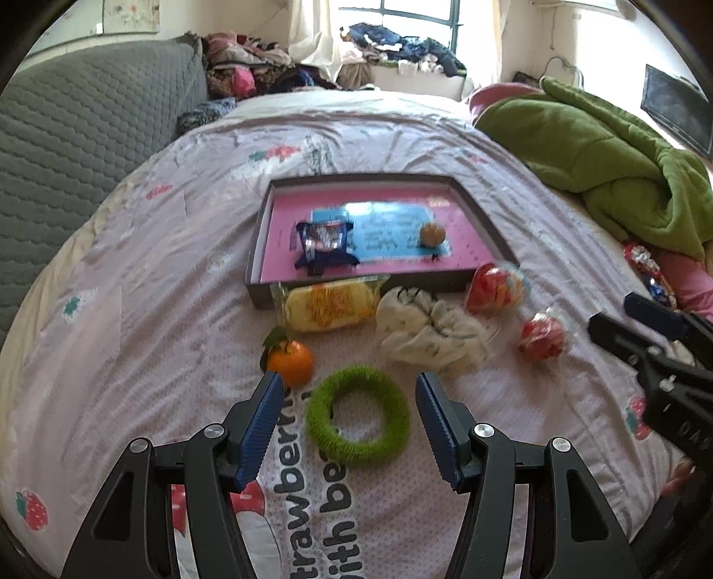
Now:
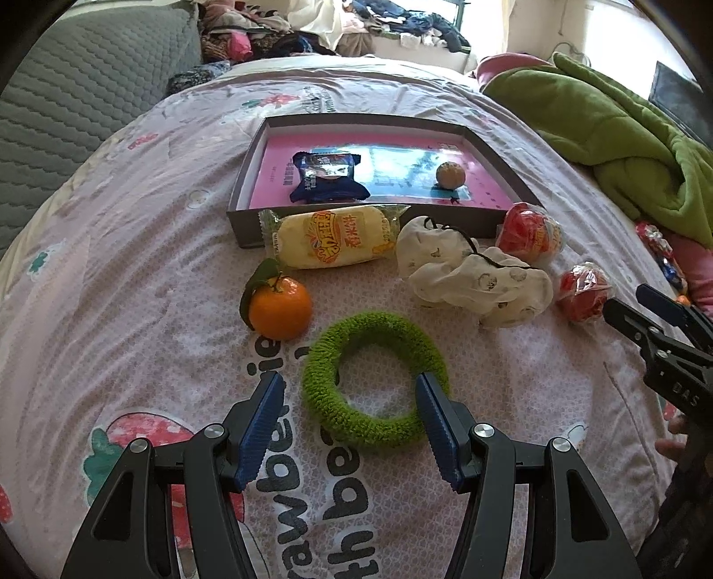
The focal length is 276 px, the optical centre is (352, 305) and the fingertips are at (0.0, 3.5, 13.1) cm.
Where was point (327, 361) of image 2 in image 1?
[323, 403]
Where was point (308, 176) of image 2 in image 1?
[308, 248]
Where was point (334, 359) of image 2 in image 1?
[328, 401]
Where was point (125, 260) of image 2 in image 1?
[160, 316]
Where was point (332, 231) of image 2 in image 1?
[327, 303]
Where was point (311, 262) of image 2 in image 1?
[312, 326]
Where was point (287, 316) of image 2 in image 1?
[294, 369]
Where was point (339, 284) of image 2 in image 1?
[334, 343]
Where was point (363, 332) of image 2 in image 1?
[349, 382]
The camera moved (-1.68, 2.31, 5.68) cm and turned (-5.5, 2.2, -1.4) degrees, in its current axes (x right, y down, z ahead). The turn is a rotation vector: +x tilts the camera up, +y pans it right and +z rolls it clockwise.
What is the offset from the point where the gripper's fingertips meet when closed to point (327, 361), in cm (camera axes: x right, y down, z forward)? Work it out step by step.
Match in image 1: (323, 403)
Lens distortion: small
Without the rotation = (323, 403) rotated by (5.5, -2.2, 1.4) degrees = (311, 374)
Disparity in x = 311 - 327 = -16 px
Pixels from centre = 311 - 352 = -41 px
Depth = (focal length × move right - pixels from centre × move ahead) / disparity = (276 × (-1.68) - (-41) × 5.68) / (-16) = (-463.68 - (-232.88)) / (-16) = -230.8 / (-16) = 14.4 cm
Right of the camera = (x - centre x) × depth / focal length = (327 - 352) × 14.4 / 276 = -1.3 cm
Down from the camera = (y - centre y) × depth / focal length = (361 - 305) × 14.4 / 276 = 2.9 cm
From the fingertips = (right, down, depth) - fingertips = (-1.3, 2.9, 14.4) - (0.0, 3.5, 13.1) = (-1.3, -0.6, 1.3) cm
Would the fingertips close on that exact spot? maybe
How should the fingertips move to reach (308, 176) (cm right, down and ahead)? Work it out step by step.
Match in image 1: (308, 248)
Lens distortion: too large to triangulate
Estimated depth ≈ 21.4 cm
Right of the camera ≈ -3.8 cm
Down from the camera ≈ -11.0 cm
From the fingertips = (right, down, depth) - fingertips = (-3.8, -11.0, 21.4) - (0.0, 3.5, 13.1) = (-3.8, -14.5, 8.3) cm
Would the fingertips close on that exact spot? no
